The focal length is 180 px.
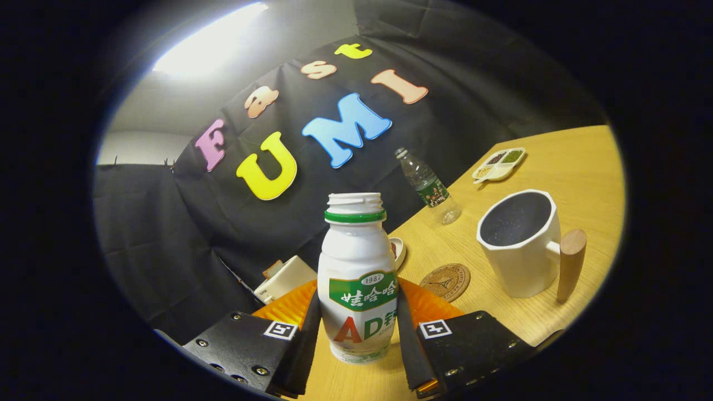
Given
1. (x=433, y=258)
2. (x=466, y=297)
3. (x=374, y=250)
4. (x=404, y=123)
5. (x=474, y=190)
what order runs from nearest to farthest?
(x=374, y=250)
(x=466, y=297)
(x=433, y=258)
(x=474, y=190)
(x=404, y=123)

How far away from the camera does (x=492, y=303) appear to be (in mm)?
138

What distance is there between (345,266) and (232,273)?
107.2 centimetres

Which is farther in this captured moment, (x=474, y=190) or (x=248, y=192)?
(x=248, y=192)

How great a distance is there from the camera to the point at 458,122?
2.291ft

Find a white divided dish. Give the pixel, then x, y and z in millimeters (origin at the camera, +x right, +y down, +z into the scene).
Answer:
(499, 164), at (451, -161, 455)

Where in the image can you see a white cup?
(521, 242)

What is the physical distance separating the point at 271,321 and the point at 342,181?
0.755 meters

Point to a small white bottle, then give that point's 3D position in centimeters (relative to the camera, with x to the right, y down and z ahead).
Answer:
(356, 279), at (-0.2, 4.6, 9.5)

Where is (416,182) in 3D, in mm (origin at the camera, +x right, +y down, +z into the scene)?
(129, -67, 408)

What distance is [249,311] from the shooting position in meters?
0.682

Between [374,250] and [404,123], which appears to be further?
[404,123]

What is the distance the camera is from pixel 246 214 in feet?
2.663

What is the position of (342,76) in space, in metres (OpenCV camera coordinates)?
(-0.101, -0.813, 0.738)

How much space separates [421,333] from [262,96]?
127.7cm

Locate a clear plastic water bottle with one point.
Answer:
[427,185]

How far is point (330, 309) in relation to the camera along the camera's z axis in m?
0.100

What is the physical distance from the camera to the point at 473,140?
70.0 cm

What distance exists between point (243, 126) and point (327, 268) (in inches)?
44.62

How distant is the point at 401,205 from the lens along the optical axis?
2.562ft

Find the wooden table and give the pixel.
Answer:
(568, 167)

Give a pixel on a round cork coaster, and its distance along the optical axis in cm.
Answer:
(445, 281), 23.2 cm

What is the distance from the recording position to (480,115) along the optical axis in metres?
0.648
